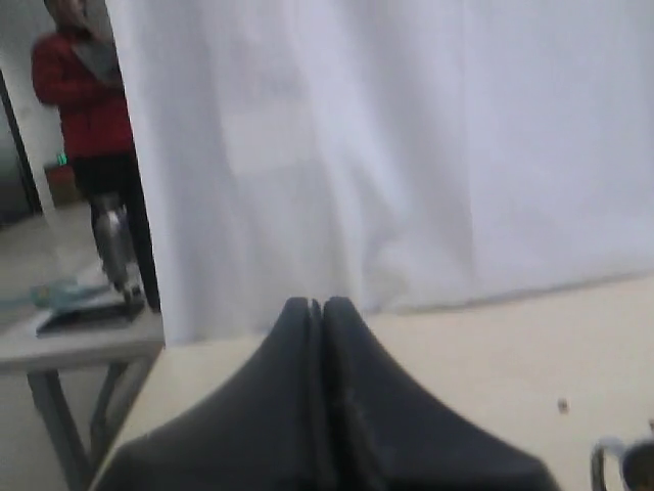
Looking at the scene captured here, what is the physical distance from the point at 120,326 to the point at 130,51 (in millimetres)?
453

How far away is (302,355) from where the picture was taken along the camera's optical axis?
0.087 metres

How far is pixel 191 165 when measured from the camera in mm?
649

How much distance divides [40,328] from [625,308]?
898mm

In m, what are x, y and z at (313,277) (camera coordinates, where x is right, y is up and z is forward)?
(-0.016, -0.074, 0.679)

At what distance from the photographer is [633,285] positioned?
67.3 cm

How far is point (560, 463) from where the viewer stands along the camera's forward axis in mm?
410

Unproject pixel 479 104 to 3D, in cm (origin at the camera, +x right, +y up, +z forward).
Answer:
(19.1, 14.5, 62.3)

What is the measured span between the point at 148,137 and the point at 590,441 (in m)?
0.575

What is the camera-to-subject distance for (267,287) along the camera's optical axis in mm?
685

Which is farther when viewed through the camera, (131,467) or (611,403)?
(611,403)

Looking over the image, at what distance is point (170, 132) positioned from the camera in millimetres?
640

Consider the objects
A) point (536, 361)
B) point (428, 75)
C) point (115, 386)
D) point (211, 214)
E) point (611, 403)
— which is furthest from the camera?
point (115, 386)

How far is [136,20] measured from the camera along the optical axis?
60.4 centimetres

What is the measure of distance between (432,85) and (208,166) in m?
0.297

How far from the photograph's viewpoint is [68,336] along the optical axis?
2.746ft

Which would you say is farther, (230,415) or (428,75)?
(428,75)

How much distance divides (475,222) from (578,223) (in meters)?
0.142

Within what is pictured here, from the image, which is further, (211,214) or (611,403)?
(211,214)

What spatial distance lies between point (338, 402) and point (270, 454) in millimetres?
27

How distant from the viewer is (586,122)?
64.5 centimetres

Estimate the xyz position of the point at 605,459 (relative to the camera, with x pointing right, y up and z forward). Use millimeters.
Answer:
(223, -188, 404)

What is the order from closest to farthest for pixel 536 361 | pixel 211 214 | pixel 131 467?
pixel 131 467 → pixel 536 361 → pixel 211 214
